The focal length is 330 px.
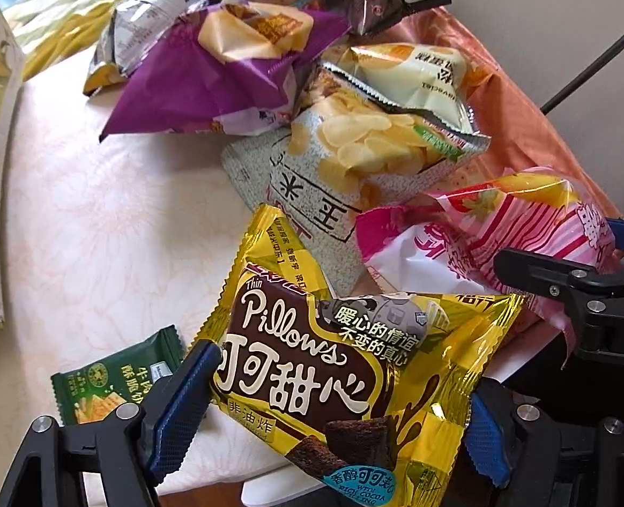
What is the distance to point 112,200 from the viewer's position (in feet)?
0.645

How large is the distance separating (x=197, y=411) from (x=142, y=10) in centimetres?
24.4

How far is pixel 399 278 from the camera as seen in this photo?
14.4 centimetres

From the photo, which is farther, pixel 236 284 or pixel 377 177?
pixel 377 177

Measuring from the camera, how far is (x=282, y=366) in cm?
9.2

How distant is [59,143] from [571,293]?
1.137 ft

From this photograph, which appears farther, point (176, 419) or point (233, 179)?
point (233, 179)

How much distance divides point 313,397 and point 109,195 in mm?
197

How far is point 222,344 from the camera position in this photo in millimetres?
102

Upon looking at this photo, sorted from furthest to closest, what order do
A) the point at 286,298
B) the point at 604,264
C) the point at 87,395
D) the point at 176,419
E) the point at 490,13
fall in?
1. the point at 490,13
2. the point at 87,395
3. the point at 604,264
4. the point at 286,298
5. the point at 176,419

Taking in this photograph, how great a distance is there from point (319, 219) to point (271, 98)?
0.065 metres

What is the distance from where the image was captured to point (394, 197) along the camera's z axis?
0.160 metres

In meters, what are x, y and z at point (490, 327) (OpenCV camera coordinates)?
(0.052, 0.022, 0.085)

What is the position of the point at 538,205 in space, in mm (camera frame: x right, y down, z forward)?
(106, -23, 128)

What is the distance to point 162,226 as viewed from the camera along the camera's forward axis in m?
0.196

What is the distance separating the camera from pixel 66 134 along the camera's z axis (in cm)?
20.8

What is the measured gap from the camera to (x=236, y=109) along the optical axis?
0.519ft

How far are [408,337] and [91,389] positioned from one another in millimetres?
180

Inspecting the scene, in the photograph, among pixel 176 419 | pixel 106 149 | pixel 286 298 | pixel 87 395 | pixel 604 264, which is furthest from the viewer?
pixel 106 149

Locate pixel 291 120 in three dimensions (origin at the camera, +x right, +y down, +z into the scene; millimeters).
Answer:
(-12, -71, 167)

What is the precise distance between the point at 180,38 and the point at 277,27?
55mm

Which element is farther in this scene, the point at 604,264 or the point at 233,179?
the point at 233,179

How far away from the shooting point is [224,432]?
0.160m
